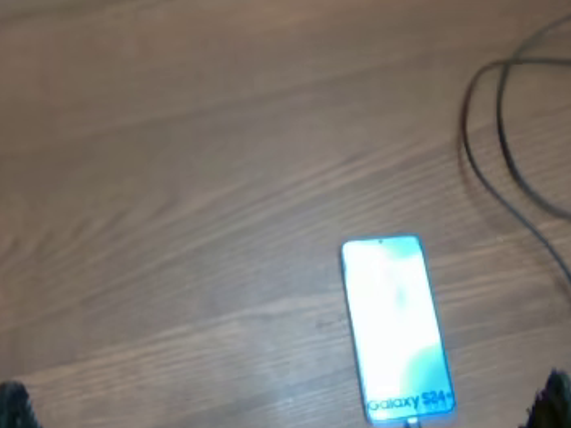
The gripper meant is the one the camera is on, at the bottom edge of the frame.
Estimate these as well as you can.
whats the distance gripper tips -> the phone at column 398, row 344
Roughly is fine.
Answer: Approx. 37 centimeters
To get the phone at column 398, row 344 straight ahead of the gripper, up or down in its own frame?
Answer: Down
